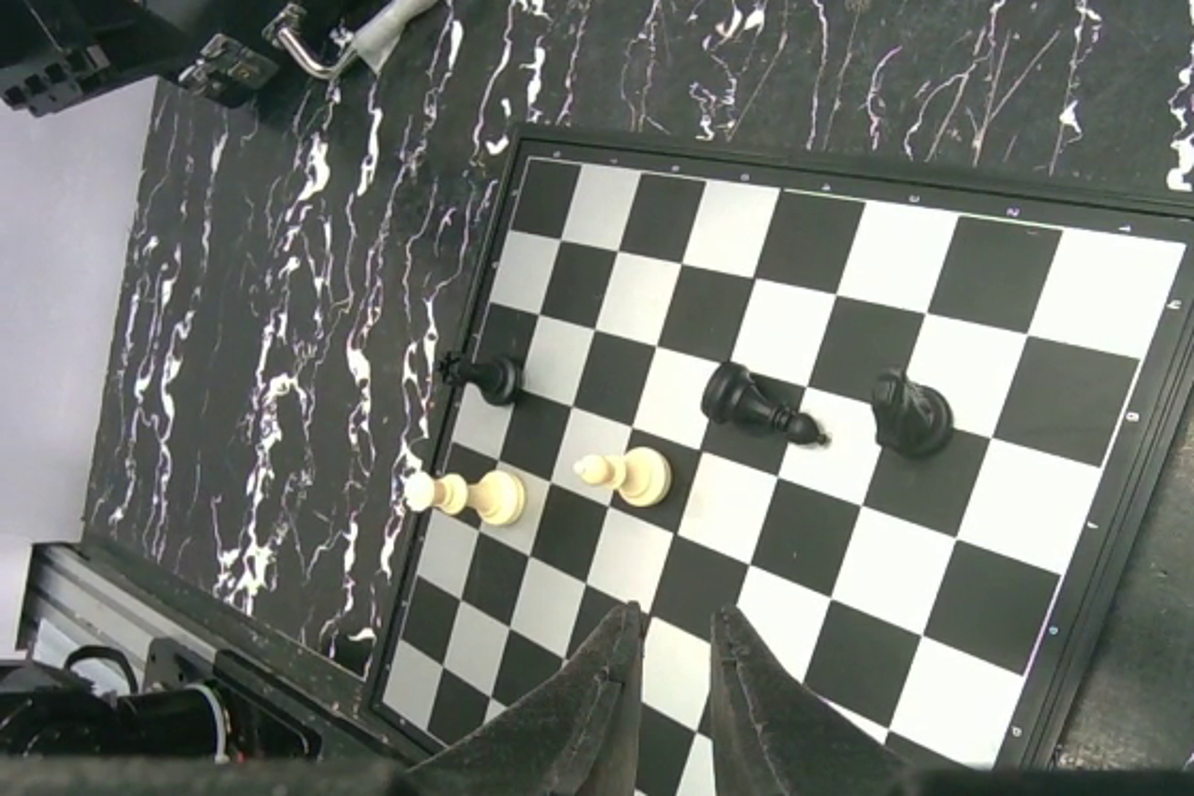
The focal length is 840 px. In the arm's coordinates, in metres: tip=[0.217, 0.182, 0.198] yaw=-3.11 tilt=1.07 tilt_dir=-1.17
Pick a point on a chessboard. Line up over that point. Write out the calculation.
Chessboard: at (933, 590)
Where the gripper would land: (938, 610)
Offset right in the image ≈ -0.002 m
Offset up in the image ≈ 0.007 m
Image right, in the arm's axes = (cos(yaw), sin(yaw)) = (cos(-3.11), sin(-3.11)) = (-1.000, -0.032)
Image up, in the arm's axes = (-sin(yaw), cos(yaw)) = (0.032, -1.000)
Move = offset right × image right + offset up × image up = -0.002 × (-1.000, -0.032) + 0.007 × (0.032, -1.000) = (0.002, -0.007) m
Target = tip + move = (0.217, 0.182) + (0.002, -0.007) = (0.219, 0.175) m
Length of the move = √(0.002² + (-0.007)²) = 0.007 m
Lined up to begin with (within 0.02 m)? 0.007 < 0.02, so yes
